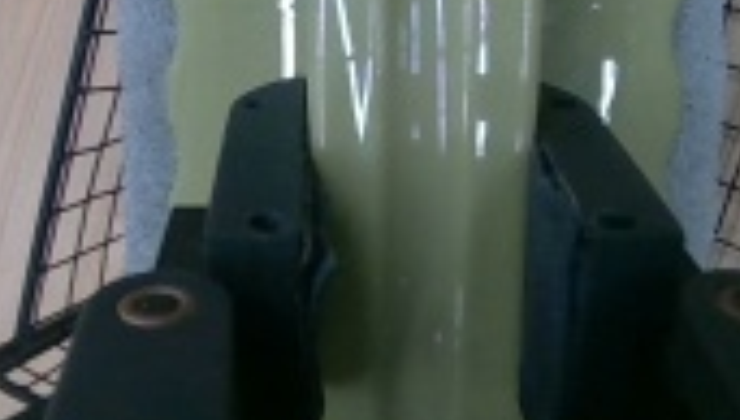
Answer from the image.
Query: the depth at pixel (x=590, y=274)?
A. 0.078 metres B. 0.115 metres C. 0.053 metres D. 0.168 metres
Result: A
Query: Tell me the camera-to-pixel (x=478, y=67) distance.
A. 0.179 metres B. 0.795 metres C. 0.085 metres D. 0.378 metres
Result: C
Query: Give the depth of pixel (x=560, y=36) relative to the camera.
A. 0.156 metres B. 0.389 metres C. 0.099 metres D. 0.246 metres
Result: C
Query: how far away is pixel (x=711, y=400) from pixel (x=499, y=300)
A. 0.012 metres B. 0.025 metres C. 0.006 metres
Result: B
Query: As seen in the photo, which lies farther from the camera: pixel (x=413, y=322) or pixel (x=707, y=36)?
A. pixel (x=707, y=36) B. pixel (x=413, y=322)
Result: A
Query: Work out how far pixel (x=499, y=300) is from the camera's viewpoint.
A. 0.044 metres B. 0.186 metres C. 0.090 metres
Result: C
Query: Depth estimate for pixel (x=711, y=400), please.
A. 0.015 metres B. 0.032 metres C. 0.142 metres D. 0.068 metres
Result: D
